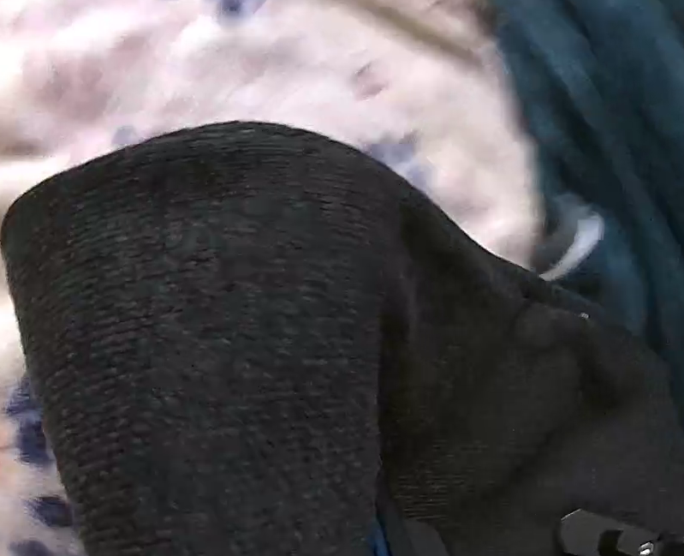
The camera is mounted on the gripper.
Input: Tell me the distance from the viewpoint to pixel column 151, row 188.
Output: Around 7.7 cm.
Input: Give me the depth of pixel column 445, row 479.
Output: I'd say 15.9 cm.
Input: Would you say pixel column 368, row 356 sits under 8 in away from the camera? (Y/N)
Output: Y
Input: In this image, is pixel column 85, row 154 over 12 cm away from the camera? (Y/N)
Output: Y
